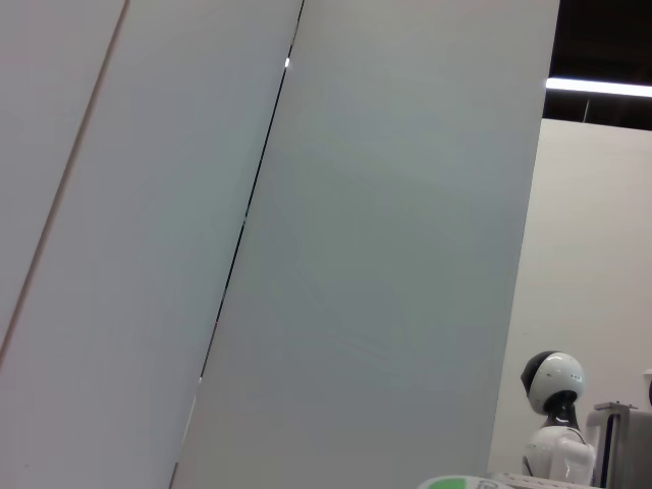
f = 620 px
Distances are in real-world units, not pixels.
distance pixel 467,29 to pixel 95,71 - 591mm
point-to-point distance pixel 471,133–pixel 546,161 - 2713mm
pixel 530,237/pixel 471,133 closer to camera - pixel 471,133
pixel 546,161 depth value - 3374mm
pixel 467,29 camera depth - 913mm
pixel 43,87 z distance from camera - 461mm
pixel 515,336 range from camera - 3135mm
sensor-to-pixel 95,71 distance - 514mm
